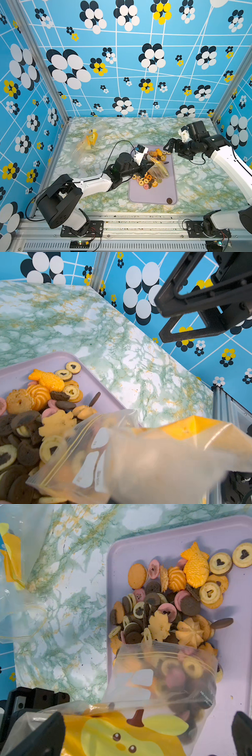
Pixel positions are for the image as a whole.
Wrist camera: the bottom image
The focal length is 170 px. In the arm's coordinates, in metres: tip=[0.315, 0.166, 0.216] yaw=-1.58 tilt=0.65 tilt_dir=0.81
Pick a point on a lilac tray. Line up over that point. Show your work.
Lilac tray: at (242, 643)
Spot straight below the gripper: (193, 668)
Gap right in the picture ≈ 0.048 m
Gap up in the picture ≈ 0.018 m
Picture right, in the arm's axes = (cos(yaw), sin(yaw)) = (cos(-1.58), sin(-1.58)) = (-0.009, -1.000)
Picture up, in the arm's axes = (-sin(yaw), cos(yaw)) = (1.000, -0.009)
Move = gap right × picture right + gap up × picture up = 0.048 × (-0.009, -1.000) + 0.018 × (1.000, -0.009) = (0.018, -0.048) m
New position = tip + move = (0.315, 0.166) + (0.018, -0.048) = (0.333, 0.118) m
Distance to move = √(0.018² + (-0.048)²) = 0.051 m
Lined up to begin with (within 0.02 m)? 0.051 ≥ 0.02, so no
